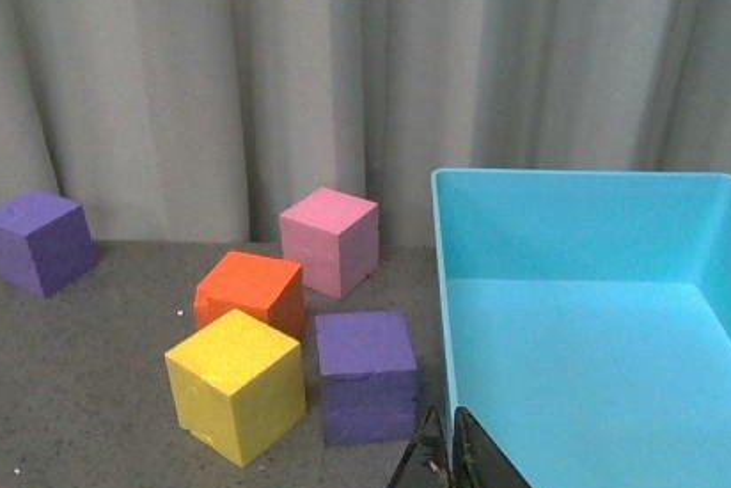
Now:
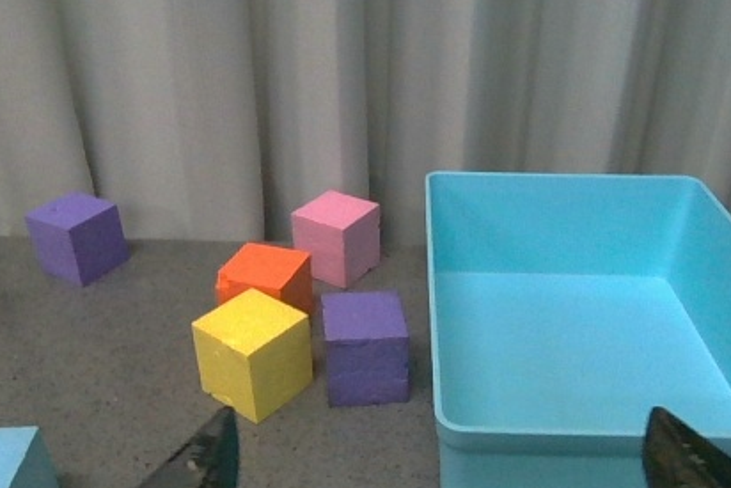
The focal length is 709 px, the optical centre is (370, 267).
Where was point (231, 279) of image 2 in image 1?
[211, 296]
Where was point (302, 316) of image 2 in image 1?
[293, 344]
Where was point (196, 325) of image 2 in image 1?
[170, 356]
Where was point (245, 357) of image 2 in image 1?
[227, 397]
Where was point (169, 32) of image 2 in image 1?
[138, 9]
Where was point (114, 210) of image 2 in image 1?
[79, 211]
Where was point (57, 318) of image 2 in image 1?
[15, 337]
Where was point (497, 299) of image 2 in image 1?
[511, 311]
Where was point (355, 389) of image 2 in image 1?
[355, 426]
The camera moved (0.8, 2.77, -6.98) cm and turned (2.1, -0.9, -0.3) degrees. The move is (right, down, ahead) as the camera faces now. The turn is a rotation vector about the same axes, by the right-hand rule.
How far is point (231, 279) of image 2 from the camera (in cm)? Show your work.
Same point in image 1: (211, 296)
Lens distortion: small
Corrected for the turn = (211, 296) rotated by (-2.1, 0.9, 0.3) degrees = (222, 321)
Parallax in y = 321 - 279 = 42 px
Pixels from centre = 321 - 267 = 54 px
Depth = (focal length * move down - pixels from centre * move ahead) / parallax = (709 * 2.77 - 54 * (-6.98)) / 42 = (1963.93 - (-376.92)) / 42 = 2340.85 / 42 = 55.7 cm
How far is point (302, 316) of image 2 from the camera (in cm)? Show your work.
Same point in image 1: (293, 344)
Lens distortion: small
Corrected for the turn = (293, 344) rotated by (-2.1, 0.9, 0.3) degrees = (303, 370)
Parallax in y = 370 - 316 = 54 px
Pixels from centre = 370 - 267 = 103 px
Depth = (focal length * move down - pixels from centre * move ahead) / parallax = (709 * 2.77 - 103 * (-6.98)) / 54 = (1963.93 - (-718.94)) / 54 = 2682.87 / 54 = 49.7 cm
